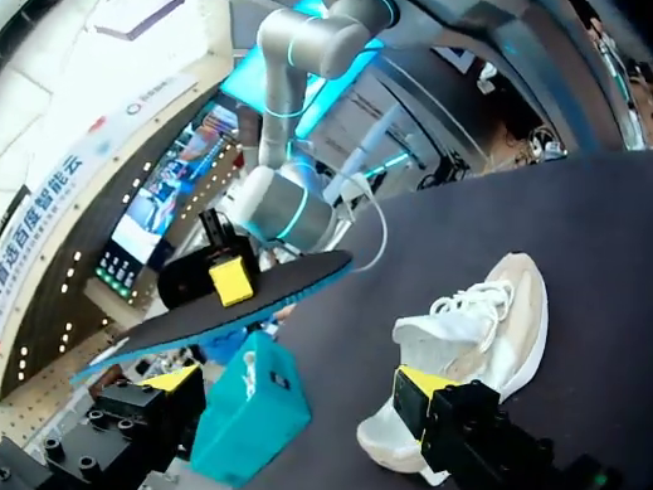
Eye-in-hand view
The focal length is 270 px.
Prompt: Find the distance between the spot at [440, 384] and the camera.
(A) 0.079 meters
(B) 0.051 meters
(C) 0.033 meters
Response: A

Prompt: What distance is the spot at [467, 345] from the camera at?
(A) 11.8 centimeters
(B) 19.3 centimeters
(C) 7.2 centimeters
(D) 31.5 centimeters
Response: B

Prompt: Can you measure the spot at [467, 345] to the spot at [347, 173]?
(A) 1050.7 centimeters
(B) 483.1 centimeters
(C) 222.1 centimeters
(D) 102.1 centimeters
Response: C

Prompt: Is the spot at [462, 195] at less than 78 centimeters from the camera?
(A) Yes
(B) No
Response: A

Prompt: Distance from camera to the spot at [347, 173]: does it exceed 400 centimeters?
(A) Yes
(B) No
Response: B

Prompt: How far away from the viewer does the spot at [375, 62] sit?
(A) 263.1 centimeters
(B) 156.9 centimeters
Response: B

